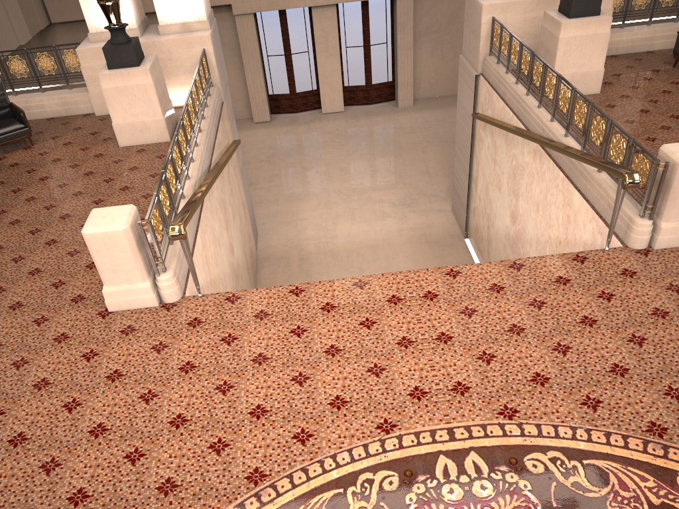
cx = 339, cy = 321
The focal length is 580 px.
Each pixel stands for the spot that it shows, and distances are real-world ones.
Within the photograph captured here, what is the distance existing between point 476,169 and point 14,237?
7.00 meters

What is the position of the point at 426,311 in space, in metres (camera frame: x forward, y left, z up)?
(4.82, -0.72, 0.09)

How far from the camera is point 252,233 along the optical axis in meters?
10.7

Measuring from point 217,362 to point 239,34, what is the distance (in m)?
12.6

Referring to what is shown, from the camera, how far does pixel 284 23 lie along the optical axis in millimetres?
14852

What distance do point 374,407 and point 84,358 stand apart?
2412 mm

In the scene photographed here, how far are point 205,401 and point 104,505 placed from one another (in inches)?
37.7

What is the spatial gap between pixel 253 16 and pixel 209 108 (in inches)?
303

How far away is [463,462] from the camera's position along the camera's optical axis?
368 centimetres

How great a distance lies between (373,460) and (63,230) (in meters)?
4.53

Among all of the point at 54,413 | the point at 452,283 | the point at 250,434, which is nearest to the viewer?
the point at 250,434

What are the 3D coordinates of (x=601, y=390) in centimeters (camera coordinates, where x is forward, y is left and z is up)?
(402, -181, -48)

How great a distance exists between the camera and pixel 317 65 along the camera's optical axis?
1536 centimetres

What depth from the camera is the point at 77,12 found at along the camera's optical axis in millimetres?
13988

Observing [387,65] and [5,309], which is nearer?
[5,309]

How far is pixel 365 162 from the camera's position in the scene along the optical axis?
45.0 ft

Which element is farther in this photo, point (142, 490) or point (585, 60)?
point (585, 60)

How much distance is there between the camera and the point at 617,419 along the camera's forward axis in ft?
12.5

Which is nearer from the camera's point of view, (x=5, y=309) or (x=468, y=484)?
(x=468, y=484)

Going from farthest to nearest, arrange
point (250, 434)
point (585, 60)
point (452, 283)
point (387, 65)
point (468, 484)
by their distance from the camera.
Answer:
point (387, 65) → point (585, 60) → point (452, 283) → point (250, 434) → point (468, 484)

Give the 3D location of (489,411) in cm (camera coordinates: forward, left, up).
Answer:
(396, -101, -61)

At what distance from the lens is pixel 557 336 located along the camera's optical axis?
4464mm

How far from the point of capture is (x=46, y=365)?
4688mm
